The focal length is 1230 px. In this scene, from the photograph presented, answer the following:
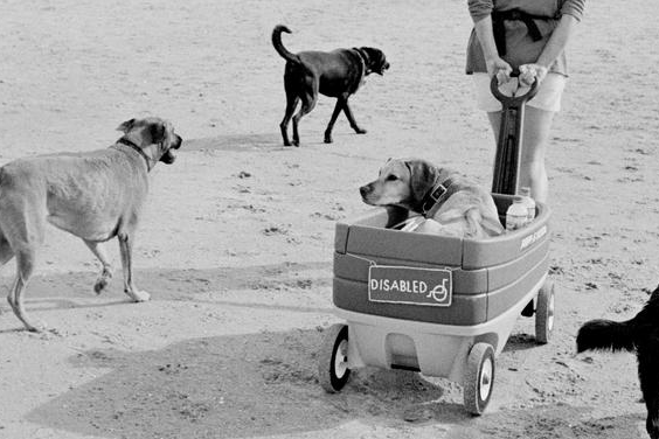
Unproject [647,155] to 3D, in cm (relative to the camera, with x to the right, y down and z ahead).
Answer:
(251, -50, 965)

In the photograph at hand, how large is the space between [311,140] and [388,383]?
4846 millimetres

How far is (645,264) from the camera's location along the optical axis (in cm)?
718

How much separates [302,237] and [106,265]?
4.63 feet

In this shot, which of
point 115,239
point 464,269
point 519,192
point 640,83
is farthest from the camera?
point 640,83

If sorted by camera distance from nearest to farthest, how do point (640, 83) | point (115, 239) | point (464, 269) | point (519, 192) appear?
point (464, 269) → point (519, 192) → point (115, 239) → point (640, 83)

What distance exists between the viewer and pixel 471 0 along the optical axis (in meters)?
5.91

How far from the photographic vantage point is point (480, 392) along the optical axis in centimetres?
512

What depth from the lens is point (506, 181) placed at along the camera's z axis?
596 cm

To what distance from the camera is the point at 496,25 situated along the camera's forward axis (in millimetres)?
6031

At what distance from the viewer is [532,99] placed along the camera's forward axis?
599 cm

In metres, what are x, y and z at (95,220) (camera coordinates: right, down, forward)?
(-1.18, 0.00, 6.18)

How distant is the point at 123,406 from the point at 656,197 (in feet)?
15.3

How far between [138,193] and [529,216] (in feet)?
6.90

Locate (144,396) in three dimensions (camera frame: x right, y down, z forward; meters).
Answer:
(-0.80, 0.77, 5.34)

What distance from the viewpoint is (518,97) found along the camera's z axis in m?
5.88

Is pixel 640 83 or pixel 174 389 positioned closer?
pixel 174 389

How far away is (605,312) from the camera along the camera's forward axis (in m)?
6.54

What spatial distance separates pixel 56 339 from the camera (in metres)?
5.98

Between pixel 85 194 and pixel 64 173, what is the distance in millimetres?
150

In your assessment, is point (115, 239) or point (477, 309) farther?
point (115, 239)

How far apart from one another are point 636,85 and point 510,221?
7108mm

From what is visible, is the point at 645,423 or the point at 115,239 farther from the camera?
the point at 115,239
